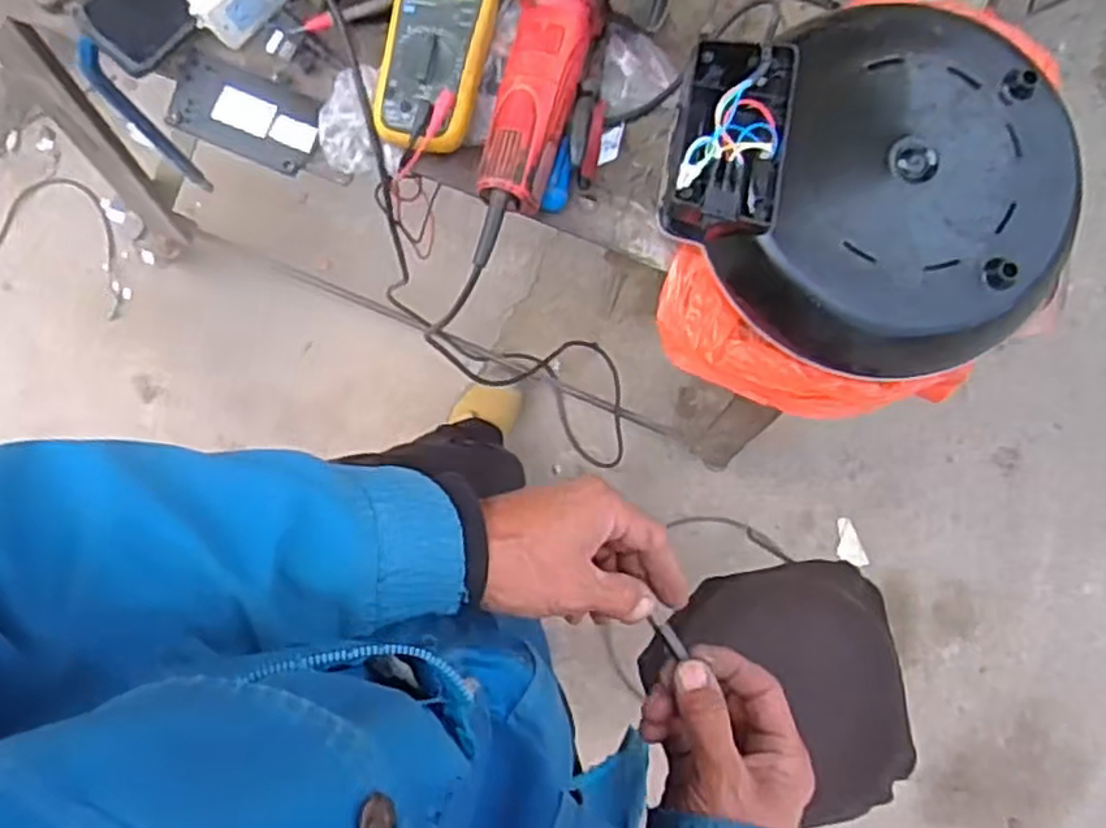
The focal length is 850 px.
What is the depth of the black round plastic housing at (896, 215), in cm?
68.7
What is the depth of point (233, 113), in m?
0.736
